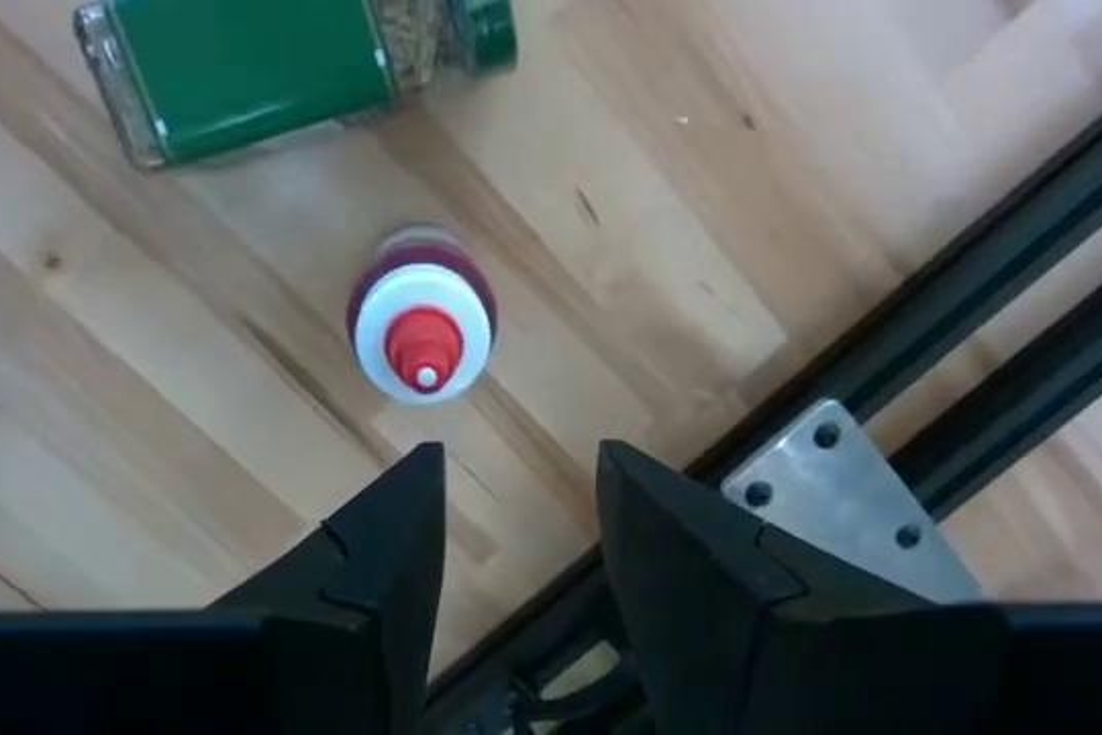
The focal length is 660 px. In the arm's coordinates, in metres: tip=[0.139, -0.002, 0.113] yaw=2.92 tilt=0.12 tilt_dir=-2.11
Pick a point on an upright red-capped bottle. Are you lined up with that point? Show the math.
Upright red-capped bottle: at (421, 339)
Going straight down, the gripper lands at: (487, 330)
Offset right in the picture ~ -0.020 m
Offset up in the picture ~ 0.012 m
Picture right, in the arm's axes = (cos(yaw), sin(yaw)) = (cos(2.92), sin(2.92)) = (-0.976, 0.220)
Picture up, in the arm's axes = (-sin(yaw), cos(yaw)) = (-0.220, -0.976)
Move = offset right * picture right + offset up * picture up = -0.020 * (-0.976, 0.220) + 0.012 * (-0.220, -0.976) = (0.017, -0.016) m
New position = tip + move = (0.139, -0.002) + (0.017, -0.016) = (0.156, -0.018) m
Distance to move = sqrt(0.017**2 + (-0.016)**2) = 0.023 m
Lined up (within 0.02 m)? 0.023 >= 0.02, so no
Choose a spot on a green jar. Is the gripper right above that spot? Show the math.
Green jar: at (292, 62)
Going straight down, the gripper lands at: (487, 330)
Offset right in the picture ~ -0.052 m
Offset up in the picture ~ 0.077 m
Picture right, in the arm's axes = (cos(yaw), sin(yaw)) = (cos(2.92), sin(2.92)) = (-0.976, 0.220)
Picture up, in the arm's axes = (-sin(yaw), cos(yaw)) = (-0.220, -0.976)
Move = offset right * picture right + offset up * picture up = -0.052 * (-0.976, 0.220) + 0.077 * (-0.220, -0.976) = (0.034, -0.087) m
New position = tip + move = (0.139, -0.002) + (0.034, -0.087) = (0.173, -0.089) m
Distance to move = sqrt(0.034**2 + (-0.087)**2) = 0.093 m
Lined up (within 0.02 m)? 0.093 >= 0.02, so no
